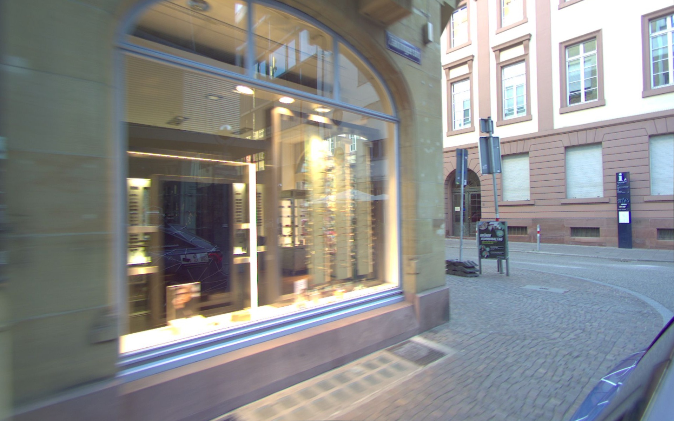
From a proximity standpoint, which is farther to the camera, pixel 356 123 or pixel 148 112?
pixel 148 112

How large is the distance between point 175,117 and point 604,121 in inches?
618

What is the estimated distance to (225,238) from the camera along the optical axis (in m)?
3.58

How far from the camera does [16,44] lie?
6.15 feet

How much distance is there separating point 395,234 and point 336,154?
1255mm

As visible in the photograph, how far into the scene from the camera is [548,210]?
50.5 ft

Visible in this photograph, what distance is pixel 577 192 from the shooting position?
1476 cm

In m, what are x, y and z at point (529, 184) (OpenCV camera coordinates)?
(9.14, -0.98, 16.20)

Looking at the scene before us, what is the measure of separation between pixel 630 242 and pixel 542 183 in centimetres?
385

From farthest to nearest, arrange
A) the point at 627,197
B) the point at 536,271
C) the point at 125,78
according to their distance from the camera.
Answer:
the point at 627,197 > the point at 536,271 > the point at 125,78

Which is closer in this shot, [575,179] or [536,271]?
[536,271]

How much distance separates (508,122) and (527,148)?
153 centimetres

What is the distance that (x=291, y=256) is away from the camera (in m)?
8.45

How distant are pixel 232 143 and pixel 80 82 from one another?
6.99m

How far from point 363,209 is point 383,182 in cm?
51

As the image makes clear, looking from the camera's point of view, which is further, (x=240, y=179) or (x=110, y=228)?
(x=240, y=179)

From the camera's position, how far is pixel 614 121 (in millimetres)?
13632

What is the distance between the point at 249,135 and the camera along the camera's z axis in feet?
24.7

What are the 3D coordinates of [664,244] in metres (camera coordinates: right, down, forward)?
(11.98, 1.30, 12.59)

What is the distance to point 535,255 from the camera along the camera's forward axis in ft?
39.8

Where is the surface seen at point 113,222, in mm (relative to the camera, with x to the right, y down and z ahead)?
(-1375, 99, 2190)

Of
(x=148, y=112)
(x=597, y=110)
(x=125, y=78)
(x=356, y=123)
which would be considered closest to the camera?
(x=125, y=78)

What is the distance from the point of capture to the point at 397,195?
4.38 meters
